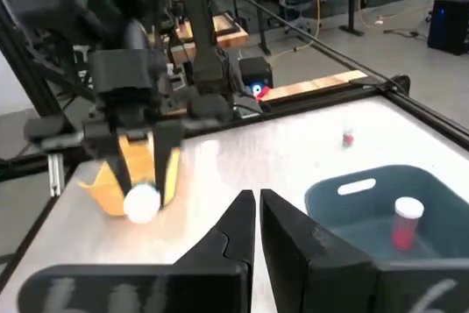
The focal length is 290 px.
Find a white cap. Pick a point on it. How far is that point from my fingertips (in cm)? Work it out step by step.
Where the fingertips would meet: at (261, 205), depth ≈ 10.9 cm
White cap: at (140, 203), depth ≈ 24.4 cm
Forward = object depth - fingertip depth = 24.4 - 10.9 = 13.5 cm
Right of the fingertips ≈ -9.0 cm
Down from the fingertips ≈ 2.2 cm
Straight-line distance = √(forward² + right² + down²) = √(13.5² + (-9.0)² + 2.2²) = 16.4 cm
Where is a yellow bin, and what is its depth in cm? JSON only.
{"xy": [105, 193], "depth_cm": 42.7}
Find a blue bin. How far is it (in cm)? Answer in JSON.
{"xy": [446, 206], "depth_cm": 29.3}
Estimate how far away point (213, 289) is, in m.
0.036
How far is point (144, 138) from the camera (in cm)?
30.1
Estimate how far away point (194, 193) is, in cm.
49.2
